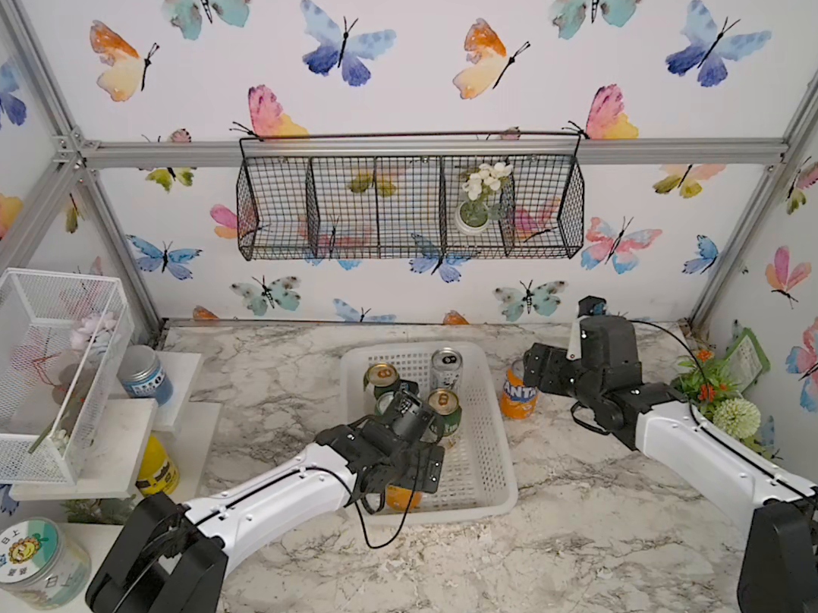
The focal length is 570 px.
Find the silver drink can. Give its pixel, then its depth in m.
(446, 363), 0.975 m
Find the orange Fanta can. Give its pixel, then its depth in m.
(518, 400), 1.023 m
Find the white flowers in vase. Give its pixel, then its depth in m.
(483, 185), 0.905 m
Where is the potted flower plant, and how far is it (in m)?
(700, 381), 0.920 m
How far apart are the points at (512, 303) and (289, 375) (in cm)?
49.0
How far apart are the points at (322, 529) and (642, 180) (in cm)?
82.8
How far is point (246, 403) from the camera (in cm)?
110.3
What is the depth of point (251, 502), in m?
0.516
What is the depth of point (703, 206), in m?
1.035
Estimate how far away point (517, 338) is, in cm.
121.3
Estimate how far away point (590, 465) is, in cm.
101.6
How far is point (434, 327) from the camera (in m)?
1.235
